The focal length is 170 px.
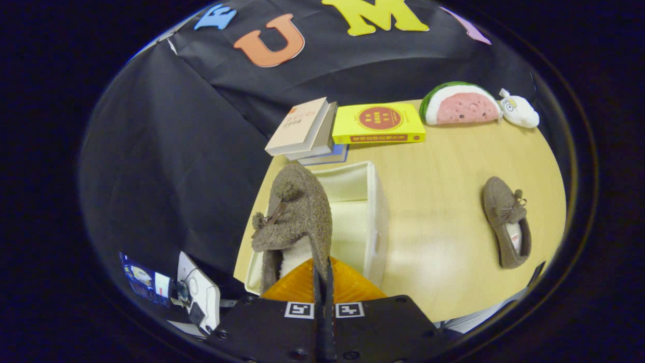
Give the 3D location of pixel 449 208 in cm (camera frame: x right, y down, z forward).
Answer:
(27.9, 6.8, 28.5)

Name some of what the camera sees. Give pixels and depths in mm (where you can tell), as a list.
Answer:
- watermelon-slice plush (462, 104)
- small white plush toy (520, 111)
- yellow book (378, 124): 446 mm
- wooden table (448, 165): 338 mm
- fuzzy brown shoe (298, 212)

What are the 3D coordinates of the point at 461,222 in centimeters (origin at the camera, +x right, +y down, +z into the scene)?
(29.4, 10.0, 25.3)

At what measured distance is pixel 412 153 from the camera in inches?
16.19

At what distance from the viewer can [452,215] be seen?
274mm

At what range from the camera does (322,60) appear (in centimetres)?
55.3

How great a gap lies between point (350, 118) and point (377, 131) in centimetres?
11.8

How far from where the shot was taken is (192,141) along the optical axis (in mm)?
710

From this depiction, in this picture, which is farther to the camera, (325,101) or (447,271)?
(325,101)

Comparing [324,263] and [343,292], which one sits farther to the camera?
[324,263]

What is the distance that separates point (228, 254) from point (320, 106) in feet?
3.640

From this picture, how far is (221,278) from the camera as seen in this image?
734 millimetres

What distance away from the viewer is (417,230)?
0.298 m

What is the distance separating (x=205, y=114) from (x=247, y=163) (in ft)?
1.521

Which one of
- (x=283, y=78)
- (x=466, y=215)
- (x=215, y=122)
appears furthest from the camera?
(x=215, y=122)

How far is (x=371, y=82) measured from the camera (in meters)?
0.599

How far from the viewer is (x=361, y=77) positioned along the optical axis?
0.589 metres

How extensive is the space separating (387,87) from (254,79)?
0.679 metres
